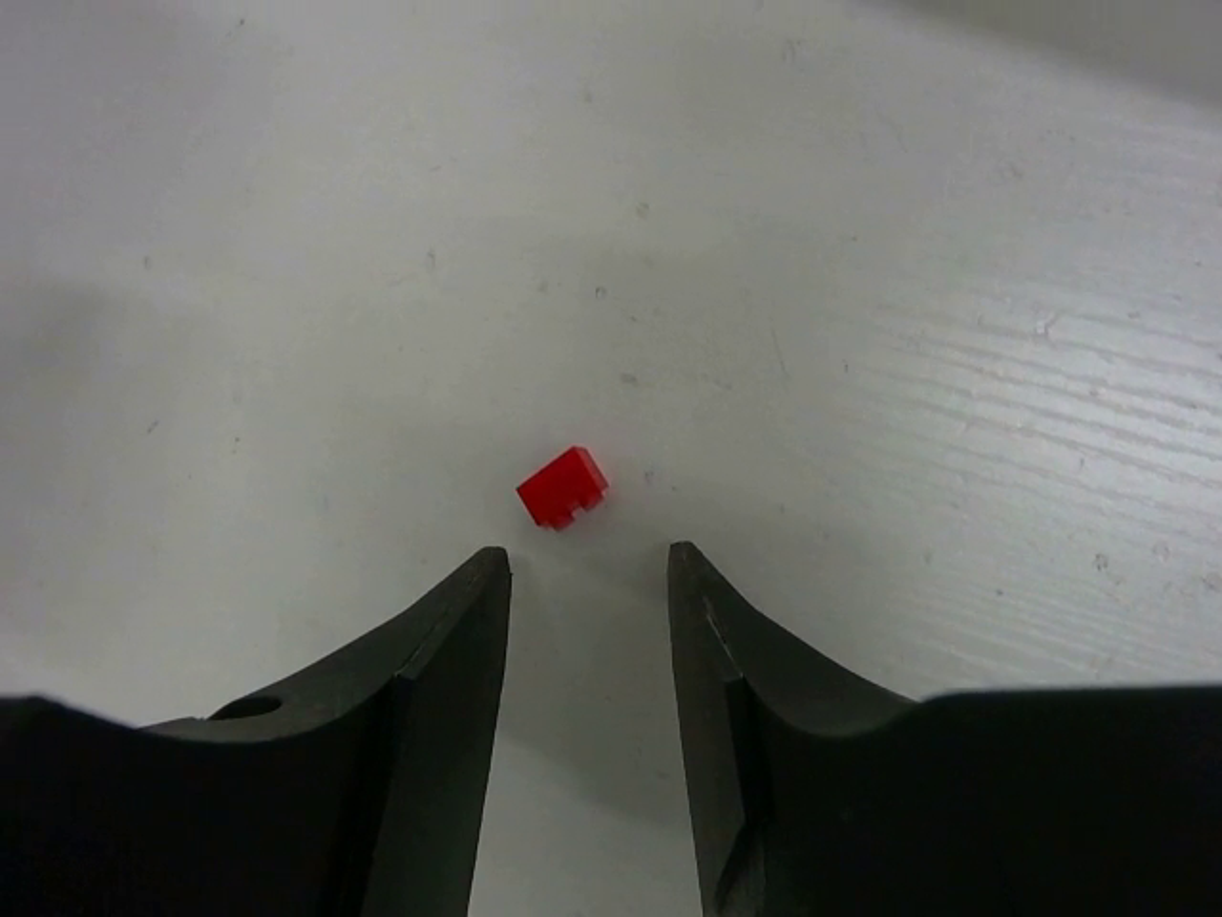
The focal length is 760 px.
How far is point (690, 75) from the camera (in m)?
0.16
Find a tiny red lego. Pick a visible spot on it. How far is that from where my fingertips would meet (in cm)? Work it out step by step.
Where the fingertips would meet: pixel (588, 562), depth ≈ 14.9 cm
Tiny red lego: pixel (564, 486), depth ≈ 15.8 cm
Ahead = object depth - fingertip depth = 15.8 - 14.9 = 0.9 cm
Right of the fingertips ≈ -0.5 cm
Down from the fingertips ≈ -1.5 cm
Distance = √(ahead² + right² + down²) = √(0.9² + (-0.5)² + (-1.5)²) = 1.8 cm
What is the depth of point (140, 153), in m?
0.21
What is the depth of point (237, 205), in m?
0.20
